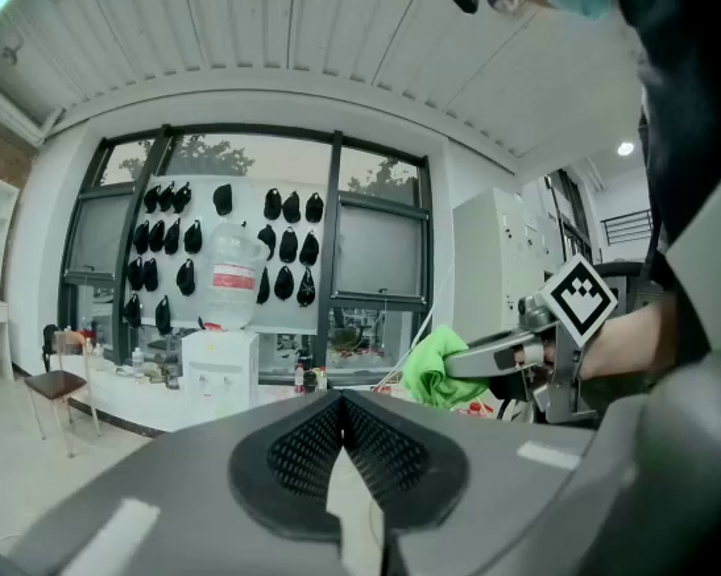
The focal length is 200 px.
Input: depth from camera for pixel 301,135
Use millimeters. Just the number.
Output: 1504
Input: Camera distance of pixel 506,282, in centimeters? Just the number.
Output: 111.0
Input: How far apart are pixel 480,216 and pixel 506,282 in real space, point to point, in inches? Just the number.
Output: 19.5
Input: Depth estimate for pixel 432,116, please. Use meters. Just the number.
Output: 1.542
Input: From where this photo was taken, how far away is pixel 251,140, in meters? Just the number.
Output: 1.395
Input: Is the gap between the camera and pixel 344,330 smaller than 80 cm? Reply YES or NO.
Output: NO
